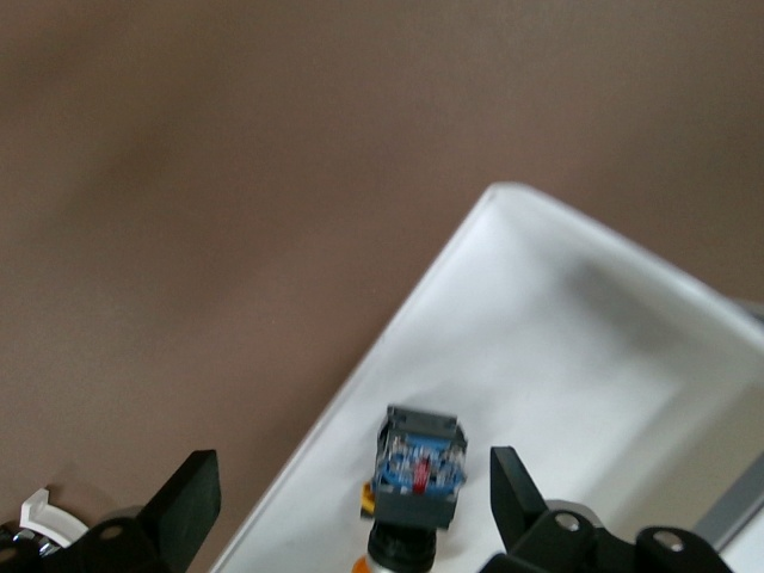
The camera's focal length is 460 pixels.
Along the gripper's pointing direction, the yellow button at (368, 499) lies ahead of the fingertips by 48 millimetres.
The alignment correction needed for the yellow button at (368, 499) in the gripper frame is 3 millimetres to the right and 46 millimetres down.
